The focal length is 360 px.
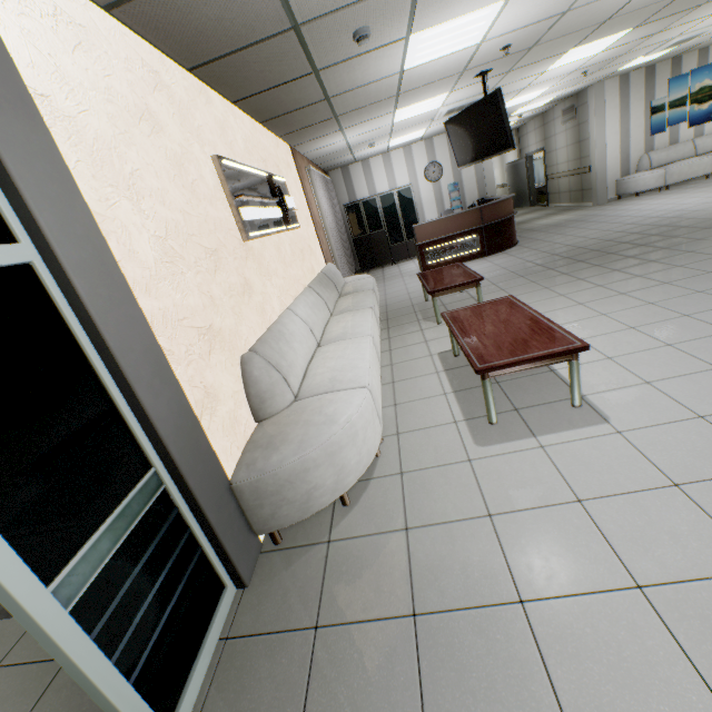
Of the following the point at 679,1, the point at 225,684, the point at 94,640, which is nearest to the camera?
the point at 94,640

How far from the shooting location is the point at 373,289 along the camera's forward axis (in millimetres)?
6141

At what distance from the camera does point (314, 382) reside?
3.02 meters

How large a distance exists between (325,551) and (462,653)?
3.06ft

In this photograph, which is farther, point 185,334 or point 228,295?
point 228,295

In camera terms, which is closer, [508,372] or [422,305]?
[508,372]

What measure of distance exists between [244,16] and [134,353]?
2.57 meters

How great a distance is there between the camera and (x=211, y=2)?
2.31 metres

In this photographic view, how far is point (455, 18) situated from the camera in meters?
3.58

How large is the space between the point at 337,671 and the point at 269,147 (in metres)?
5.82

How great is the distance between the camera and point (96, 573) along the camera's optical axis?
1357 mm

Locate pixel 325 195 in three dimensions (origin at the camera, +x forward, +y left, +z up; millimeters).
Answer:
(8750, 752, 3951)

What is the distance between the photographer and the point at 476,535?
2006mm

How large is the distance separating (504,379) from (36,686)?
12.5ft

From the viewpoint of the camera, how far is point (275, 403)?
2.66 m

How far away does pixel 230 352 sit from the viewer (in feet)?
8.65

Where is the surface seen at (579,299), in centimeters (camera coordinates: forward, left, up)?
(470, -294, 74)

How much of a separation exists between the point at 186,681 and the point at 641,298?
17.5ft

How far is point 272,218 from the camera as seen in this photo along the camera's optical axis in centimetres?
426

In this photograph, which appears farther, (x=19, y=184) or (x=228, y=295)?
(x=228, y=295)

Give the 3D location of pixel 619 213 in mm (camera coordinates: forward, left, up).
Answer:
(9203, -6802, 3696)

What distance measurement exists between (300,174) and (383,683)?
7406 mm

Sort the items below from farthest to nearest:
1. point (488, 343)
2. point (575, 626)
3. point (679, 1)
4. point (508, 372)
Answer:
1. point (679, 1)
2. point (488, 343)
3. point (508, 372)
4. point (575, 626)
